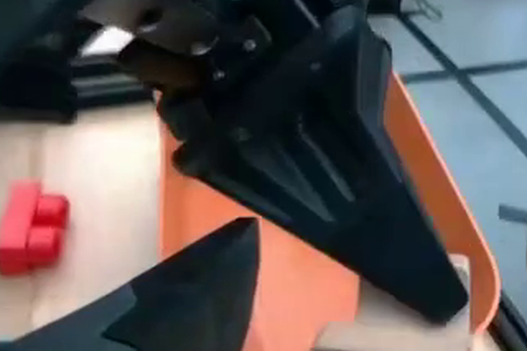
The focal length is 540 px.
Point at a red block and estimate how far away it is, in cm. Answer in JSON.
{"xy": [28, 248], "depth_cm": 36.6}
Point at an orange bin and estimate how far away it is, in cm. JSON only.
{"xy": [305, 285], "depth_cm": 40.0}
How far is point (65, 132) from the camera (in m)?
0.490
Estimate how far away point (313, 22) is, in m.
0.125
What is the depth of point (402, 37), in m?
2.425
